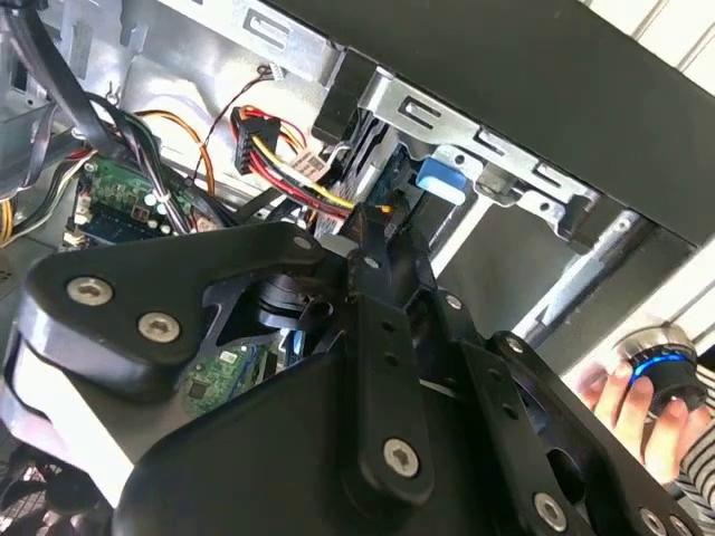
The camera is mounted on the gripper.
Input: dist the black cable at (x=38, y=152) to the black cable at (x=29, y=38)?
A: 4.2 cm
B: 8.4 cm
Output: B
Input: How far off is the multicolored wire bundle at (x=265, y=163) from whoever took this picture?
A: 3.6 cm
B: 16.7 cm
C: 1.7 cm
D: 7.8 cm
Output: B
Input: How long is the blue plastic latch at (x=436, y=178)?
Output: 1.6 cm
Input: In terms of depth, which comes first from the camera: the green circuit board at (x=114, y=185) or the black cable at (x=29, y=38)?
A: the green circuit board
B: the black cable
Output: B
